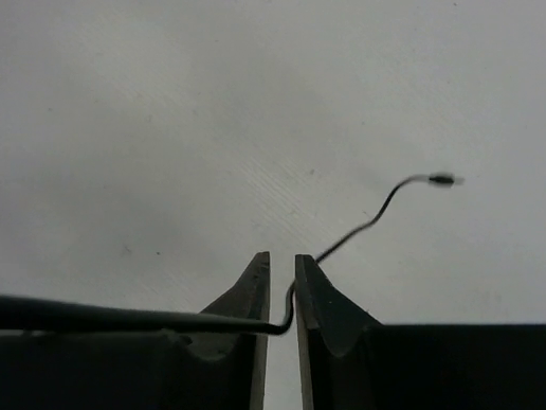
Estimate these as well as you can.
nearer to lens (point (235, 55) / point (214, 309)) = point (214, 309)
point (238, 228) / point (235, 55) distance = 5.8 inches
range to point (137, 206) = 13.6 inches
point (238, 228) depth = 14.0 inches
point (185, 14) distance from lens = 13.8 inches
camera range to point (22, 236) = 13.1 inches
point (36, 42) camera depth = 13.2 inches
